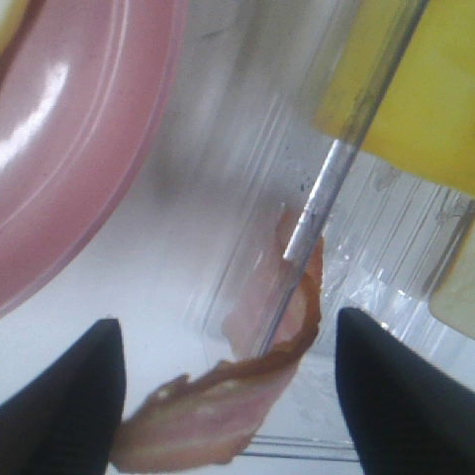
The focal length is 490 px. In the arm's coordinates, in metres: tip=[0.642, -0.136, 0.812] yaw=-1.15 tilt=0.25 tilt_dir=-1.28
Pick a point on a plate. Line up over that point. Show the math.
Plate: pixel (55, 150)
Where the gripper would land: (175, 235)
Gap right in the image ≈ -0.037 m
Gap up in the image ≈ 0.037 m
Image right, in the arm's axes = (cos(yaw), sin(yaw)) = (cos(-1.15), sin(-1.15)) = (0.408, -0.913)
Image up, in the arm's axes = (-sin(yaw), cos(yaw)) = (0.913, 0.408)
Move = gap right × image right + gap up × image up = -0.037 × (0.408, -0.913) + 0.037 × (0.913, 0.408) = (0.019, 0.049) m
New position = tip + move = (0.642, -0.136) + (0.019, 0.049) = (0.661, -0.087) m
Distance to move = √(0.019² + 0.049²) = 0.053 m
Lined up to begin with (within 0.02 m)? 0.053 ≥ 0.02, so no
